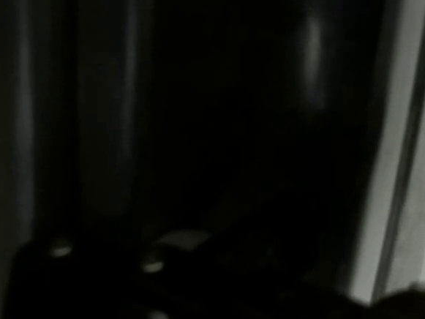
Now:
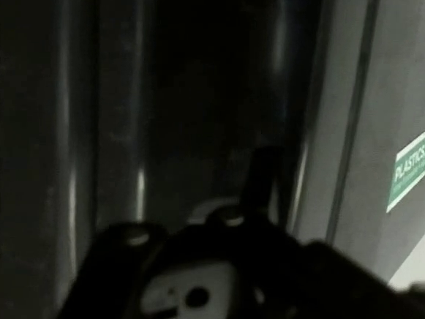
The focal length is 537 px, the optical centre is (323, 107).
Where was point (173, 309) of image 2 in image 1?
on the gripper
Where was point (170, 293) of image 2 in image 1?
on the gripper
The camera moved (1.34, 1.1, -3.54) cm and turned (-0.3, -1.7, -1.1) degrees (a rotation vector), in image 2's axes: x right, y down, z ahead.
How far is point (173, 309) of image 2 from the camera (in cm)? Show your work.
In image 1: it moves with the camera, so can't triangulate
Depth by eye ≈ 11.3 cm
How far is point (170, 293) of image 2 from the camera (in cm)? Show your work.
In image 1: it moves with the camera, so can't triangulate
Depth by eye ≈ 11.1 cm
